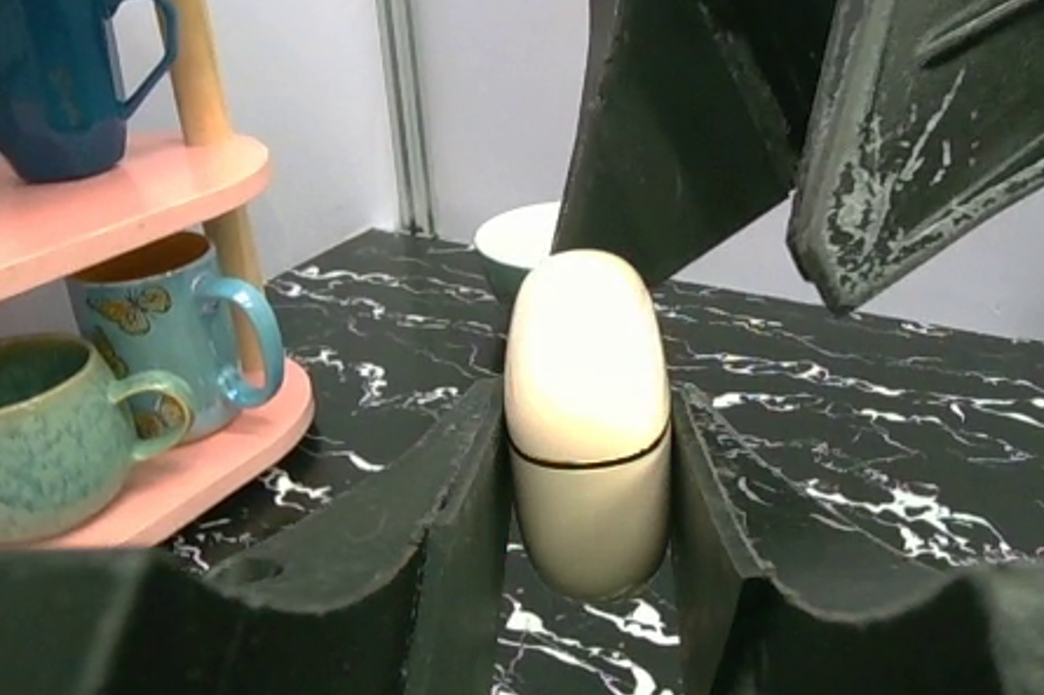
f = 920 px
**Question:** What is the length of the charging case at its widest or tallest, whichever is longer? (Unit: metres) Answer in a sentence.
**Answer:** The longest visible dimension of the charging case is 0.050m.

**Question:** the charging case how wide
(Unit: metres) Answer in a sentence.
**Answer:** The physical width of the charging case comes out to 0.021m.

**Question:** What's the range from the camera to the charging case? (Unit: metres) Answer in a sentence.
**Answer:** Looking through the camera, the charging case is about 0.118m away.

